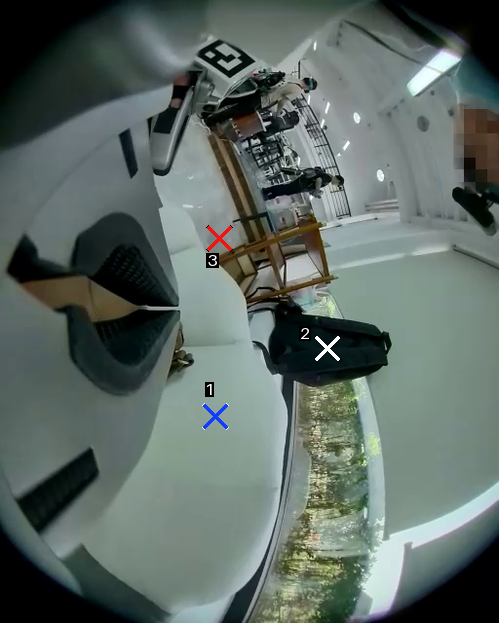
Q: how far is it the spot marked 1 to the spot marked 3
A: 50.9 in.
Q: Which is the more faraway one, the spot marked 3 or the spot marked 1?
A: The spot marked 3.
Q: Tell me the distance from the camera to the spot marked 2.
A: 18.9 in.
